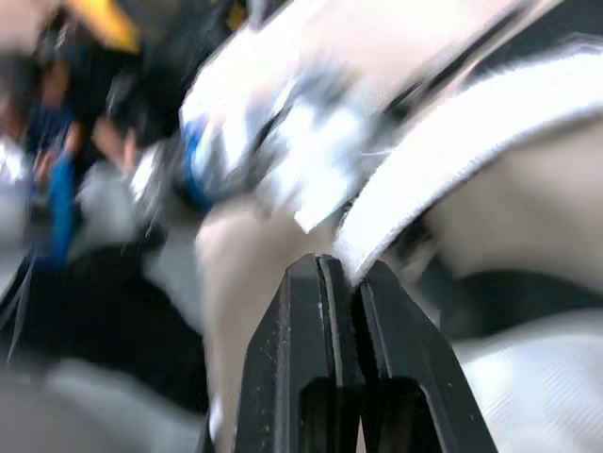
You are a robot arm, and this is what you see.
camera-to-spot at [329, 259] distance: 7.7 cm.
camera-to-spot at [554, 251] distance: 16.1 cm.
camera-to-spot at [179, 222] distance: 29.1 cm.
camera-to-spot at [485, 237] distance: 17.0 cm.
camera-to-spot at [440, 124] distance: 7.1 cm.
